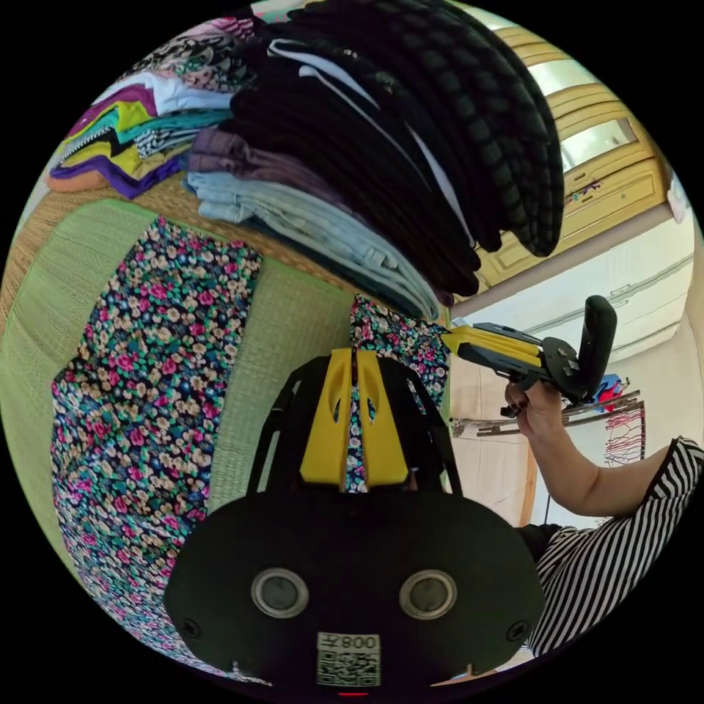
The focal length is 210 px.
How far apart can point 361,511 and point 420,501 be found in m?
0.017

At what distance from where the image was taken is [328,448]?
7.1 cm

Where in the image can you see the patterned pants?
(139, 411)

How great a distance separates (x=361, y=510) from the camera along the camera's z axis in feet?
0.156

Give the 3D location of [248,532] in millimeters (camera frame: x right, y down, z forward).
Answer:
(-29, 46, 39)

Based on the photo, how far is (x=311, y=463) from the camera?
0.216ft

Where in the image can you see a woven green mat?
(292, 344)

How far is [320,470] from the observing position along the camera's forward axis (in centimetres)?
6.4

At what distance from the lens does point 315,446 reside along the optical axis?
0.071 metres

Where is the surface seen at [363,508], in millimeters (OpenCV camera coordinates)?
(2, 41, 48)

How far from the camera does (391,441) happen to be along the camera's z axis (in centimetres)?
7.3

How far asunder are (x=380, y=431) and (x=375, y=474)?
0.057 ft

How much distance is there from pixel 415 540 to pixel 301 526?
30mm

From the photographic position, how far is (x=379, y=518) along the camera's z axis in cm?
4.6

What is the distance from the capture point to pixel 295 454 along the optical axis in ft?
0.224

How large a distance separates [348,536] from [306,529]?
0.011 m
